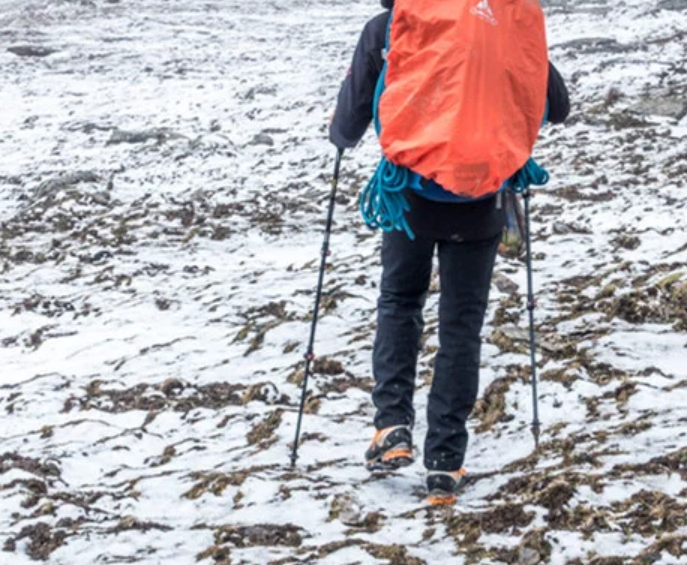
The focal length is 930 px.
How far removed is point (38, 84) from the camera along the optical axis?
91.6 feet

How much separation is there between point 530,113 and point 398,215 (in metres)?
0.94

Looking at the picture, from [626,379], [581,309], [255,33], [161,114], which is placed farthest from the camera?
[255,33]

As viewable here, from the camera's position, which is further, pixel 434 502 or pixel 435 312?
pixel 435 312

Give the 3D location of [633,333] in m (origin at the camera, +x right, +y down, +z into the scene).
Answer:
(2.43, 0.43, 7.66)

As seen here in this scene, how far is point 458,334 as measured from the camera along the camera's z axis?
555 cm

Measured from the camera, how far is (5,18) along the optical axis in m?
41.8

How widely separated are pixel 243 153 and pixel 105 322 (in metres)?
9.24

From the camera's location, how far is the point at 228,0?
164 ft

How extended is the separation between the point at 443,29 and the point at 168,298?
658cm

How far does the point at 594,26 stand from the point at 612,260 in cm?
2232

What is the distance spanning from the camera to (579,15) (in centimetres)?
3391

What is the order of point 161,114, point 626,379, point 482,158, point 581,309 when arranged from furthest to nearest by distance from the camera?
point 161,114, point 581,309, point 626,379, point 482,158

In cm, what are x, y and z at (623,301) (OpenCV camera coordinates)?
(250, 17, 818)

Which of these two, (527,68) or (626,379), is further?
(626,379)

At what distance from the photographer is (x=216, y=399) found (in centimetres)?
779

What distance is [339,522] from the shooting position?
5.36m

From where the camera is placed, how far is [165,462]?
6725 mm

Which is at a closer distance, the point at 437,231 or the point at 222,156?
the point at 437,231

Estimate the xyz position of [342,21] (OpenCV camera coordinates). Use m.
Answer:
(-0.02, -11.34, 40.42)

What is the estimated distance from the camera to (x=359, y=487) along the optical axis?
5807mm

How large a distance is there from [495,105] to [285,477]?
2.76 metres

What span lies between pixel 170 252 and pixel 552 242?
5.12 meters
